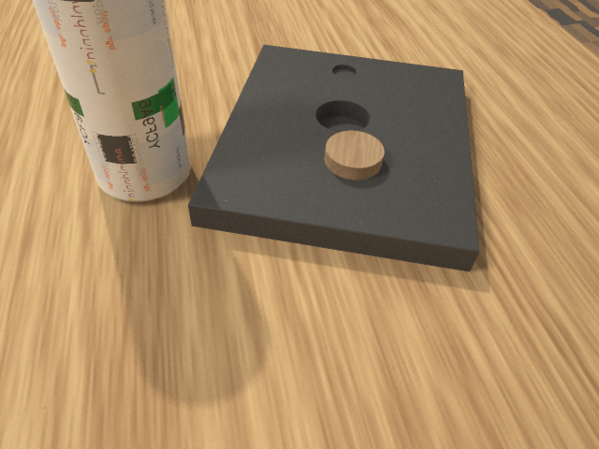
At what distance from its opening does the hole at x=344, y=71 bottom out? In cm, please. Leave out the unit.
0.4
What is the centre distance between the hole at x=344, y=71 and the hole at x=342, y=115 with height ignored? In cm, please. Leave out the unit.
5.3
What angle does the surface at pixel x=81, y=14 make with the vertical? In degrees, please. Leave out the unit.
0
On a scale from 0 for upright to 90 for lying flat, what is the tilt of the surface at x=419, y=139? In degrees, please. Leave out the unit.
90
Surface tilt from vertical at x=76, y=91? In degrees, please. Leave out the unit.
0
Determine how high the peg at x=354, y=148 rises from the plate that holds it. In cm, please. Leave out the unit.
0.9
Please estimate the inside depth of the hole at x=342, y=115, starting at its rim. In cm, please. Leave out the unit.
1.2
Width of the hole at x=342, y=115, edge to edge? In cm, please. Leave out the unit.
3.4
